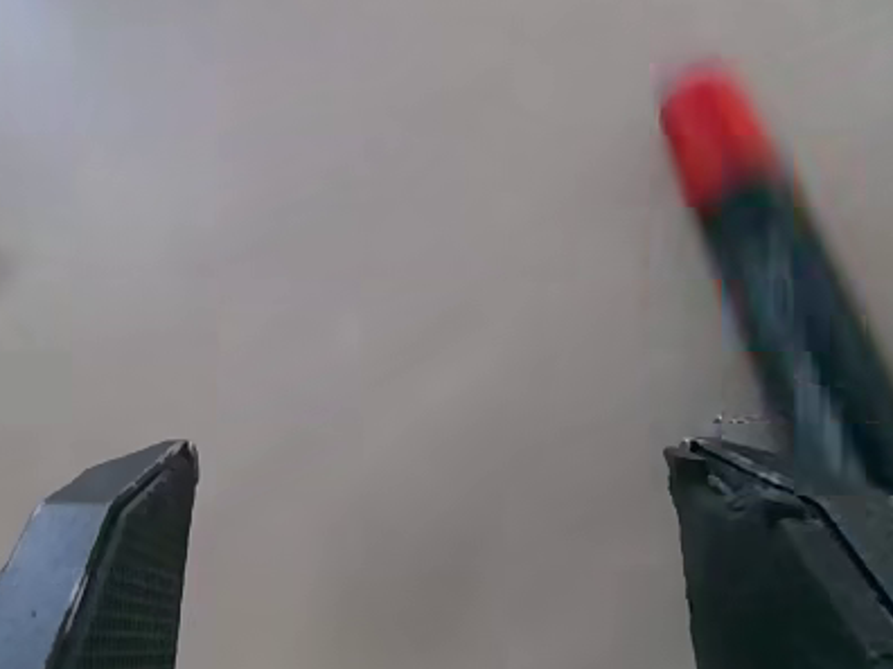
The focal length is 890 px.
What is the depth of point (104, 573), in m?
0.07
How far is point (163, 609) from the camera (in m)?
0.09
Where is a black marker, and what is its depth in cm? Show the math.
Pixel: (779, 311)
Edges: (758, 382), (867, 327)
Apparent size = sqrt((867 - 758)**2 + (382 - 327)**2) = 122 px
True size ~ 2.3 cm
Depth = focal length * true size / apparent size = 890 * 2.3 / 122 = 16.8 cm
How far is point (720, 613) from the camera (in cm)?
8.5
